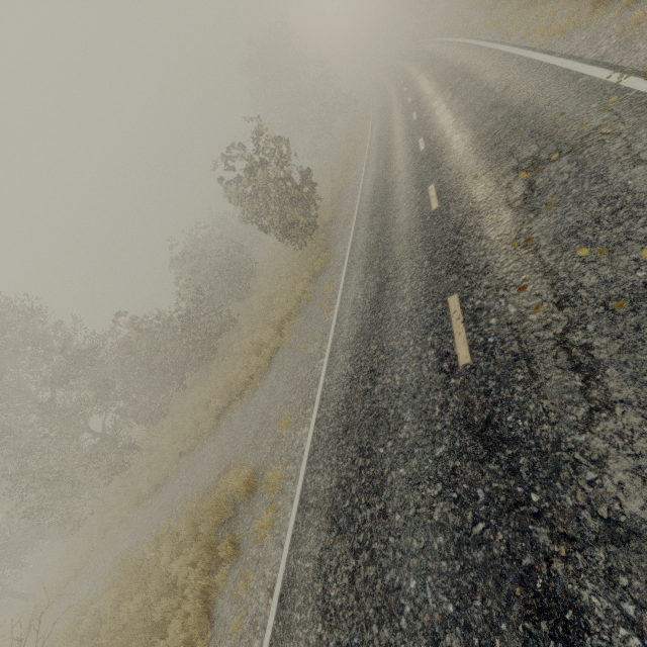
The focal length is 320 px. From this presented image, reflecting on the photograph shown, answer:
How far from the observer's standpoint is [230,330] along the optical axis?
67.5 feet

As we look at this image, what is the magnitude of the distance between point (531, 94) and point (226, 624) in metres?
12.8

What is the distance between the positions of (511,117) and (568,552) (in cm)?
894

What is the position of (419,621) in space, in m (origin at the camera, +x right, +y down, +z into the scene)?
(0.91, 2.85, 3.10)

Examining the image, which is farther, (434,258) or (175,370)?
(175,370)

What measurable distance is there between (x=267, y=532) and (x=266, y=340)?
7.69 metres

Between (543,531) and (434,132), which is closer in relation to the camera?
(543,531)

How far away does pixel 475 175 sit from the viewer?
7.34 meters

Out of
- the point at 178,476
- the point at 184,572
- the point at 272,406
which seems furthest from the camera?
the point at 178,476

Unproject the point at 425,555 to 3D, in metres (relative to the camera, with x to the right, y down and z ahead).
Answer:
(1.07, 2.44, 3.40)

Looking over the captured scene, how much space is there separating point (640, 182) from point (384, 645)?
6061mm

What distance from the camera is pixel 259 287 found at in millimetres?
23281

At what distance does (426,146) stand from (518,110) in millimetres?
4104

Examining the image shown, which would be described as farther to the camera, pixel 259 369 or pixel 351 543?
pixel 259 369

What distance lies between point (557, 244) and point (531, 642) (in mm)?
4357

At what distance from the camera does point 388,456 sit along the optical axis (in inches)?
180

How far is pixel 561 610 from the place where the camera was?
7.90ft

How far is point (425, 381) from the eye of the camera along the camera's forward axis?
4863 millimetres

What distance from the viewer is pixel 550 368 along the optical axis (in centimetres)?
352

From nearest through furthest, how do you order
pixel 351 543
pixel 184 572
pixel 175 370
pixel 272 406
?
1. pixel 351 543
2. pixel 184 572
3. pixel 272 406
4. pixel 175 370

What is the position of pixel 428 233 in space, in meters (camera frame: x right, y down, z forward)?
(2.44, -2.11, 7.56)

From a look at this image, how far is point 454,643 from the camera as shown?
9.14 feet

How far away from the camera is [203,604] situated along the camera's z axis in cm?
617
